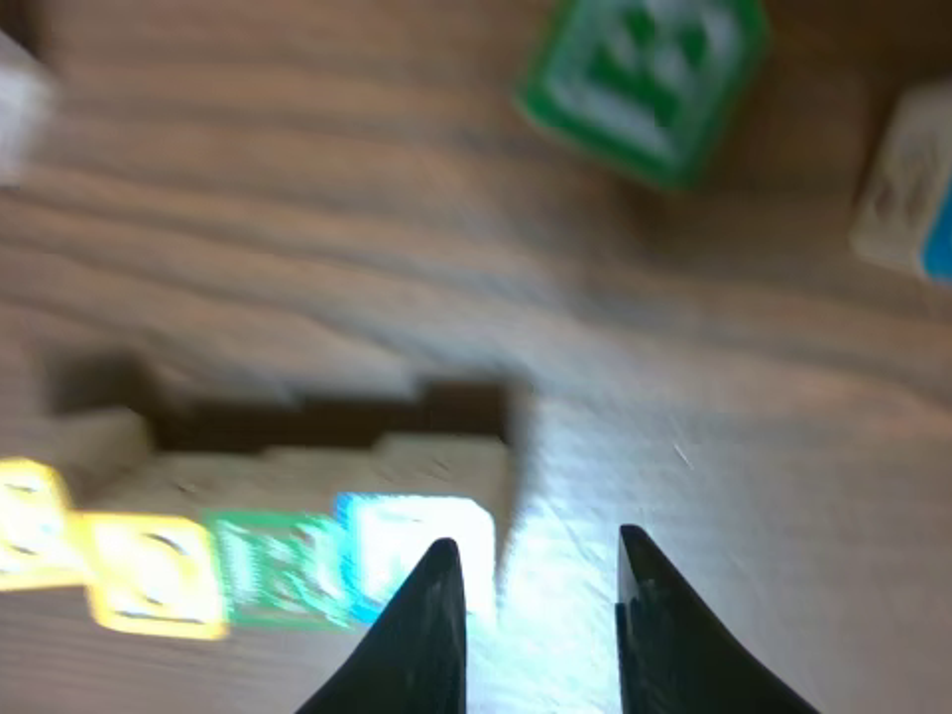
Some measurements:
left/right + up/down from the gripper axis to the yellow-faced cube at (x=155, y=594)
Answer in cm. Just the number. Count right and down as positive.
-8.0, 3.5

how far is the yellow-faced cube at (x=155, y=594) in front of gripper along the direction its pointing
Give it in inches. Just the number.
1.3

